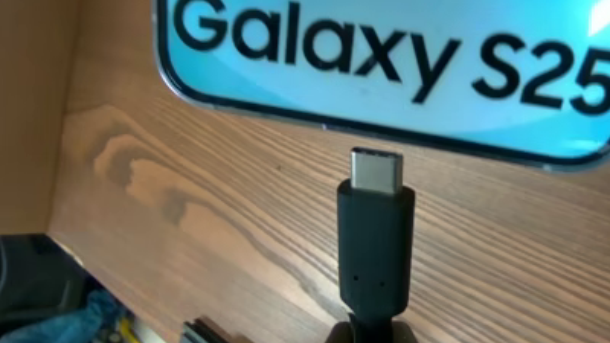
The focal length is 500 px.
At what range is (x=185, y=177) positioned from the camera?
0.607m

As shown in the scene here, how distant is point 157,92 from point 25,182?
0.336m

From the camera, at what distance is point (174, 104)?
0.624 m

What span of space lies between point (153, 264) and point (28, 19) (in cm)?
40.7

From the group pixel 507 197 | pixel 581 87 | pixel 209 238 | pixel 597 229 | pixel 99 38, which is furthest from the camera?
pixel 99 38

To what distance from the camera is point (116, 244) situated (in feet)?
2.365

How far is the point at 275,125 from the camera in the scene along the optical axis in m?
0.500

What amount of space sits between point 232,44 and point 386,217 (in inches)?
1.44

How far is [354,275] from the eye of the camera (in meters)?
0.087

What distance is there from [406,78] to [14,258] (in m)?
2.321

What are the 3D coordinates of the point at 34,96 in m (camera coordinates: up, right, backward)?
(0.113, -0.403, -0.803)

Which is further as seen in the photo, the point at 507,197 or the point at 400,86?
the point at 507,197

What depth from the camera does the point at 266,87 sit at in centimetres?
7.5

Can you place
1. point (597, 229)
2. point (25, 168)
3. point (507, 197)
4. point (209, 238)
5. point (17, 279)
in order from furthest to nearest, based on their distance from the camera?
point (17, 279) > point (25, 168) > point (209, 238) > point (507, 197) > point (597, 229)

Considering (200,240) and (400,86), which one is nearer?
(400,86)

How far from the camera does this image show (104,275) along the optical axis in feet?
2.446

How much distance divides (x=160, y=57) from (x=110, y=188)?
70.2cm

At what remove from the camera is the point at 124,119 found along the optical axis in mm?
708

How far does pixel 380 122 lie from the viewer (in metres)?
0.070

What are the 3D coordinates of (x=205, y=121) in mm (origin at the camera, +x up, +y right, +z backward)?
(57, -110, -581)

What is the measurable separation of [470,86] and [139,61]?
0.673 m

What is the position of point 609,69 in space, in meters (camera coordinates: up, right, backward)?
(0.013, 0.039, -0.059)
